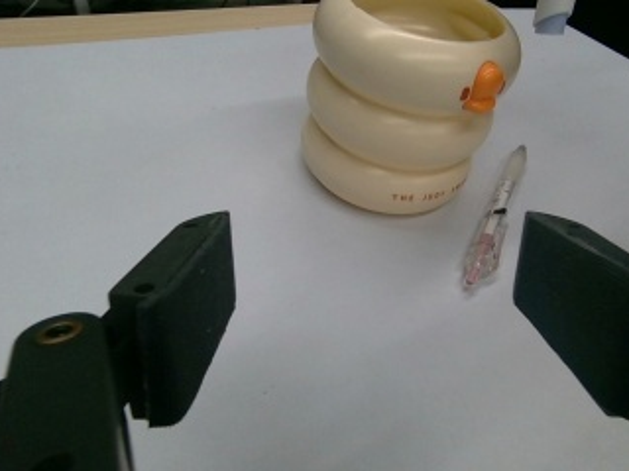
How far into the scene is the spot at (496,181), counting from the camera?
The spot at (496,181) is at a depth of 27.5 cm.
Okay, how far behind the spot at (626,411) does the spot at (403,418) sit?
The additional distance from the camera to the spot at (403,418), beyond the spot at (626,411), is 8.9 cm.
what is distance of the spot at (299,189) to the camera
The spot at (299,189) lies at roughly 24.6 cm from the camera.
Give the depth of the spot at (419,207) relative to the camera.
In this image, the depth of the spot at (419,207) is roughly 22.5 cm.
